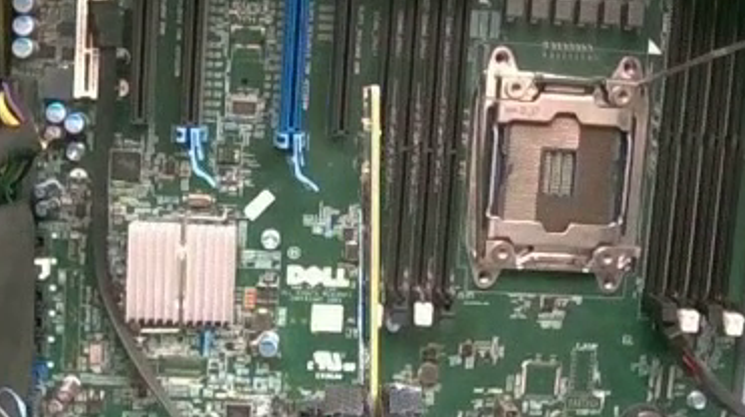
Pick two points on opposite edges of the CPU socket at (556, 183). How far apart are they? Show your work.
Real size ≈ 8.3 cm
Edge pixels: (551, 270), (564, 76)
Size in the image = √((564 - 551)² + (270 - 76)²) = 194 px
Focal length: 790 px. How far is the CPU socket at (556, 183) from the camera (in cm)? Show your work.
Distance from the camera = focal length · real size / size in the image = 790 · 8.3 / 194 = 33.8 cm
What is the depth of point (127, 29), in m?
0.323
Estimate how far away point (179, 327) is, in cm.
33.4
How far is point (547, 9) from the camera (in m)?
0.326
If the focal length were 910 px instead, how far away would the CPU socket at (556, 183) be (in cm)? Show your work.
Distance from the camera = focal length · real size / size in the image = 910 · 8.3 / 194 = 38.9 cm
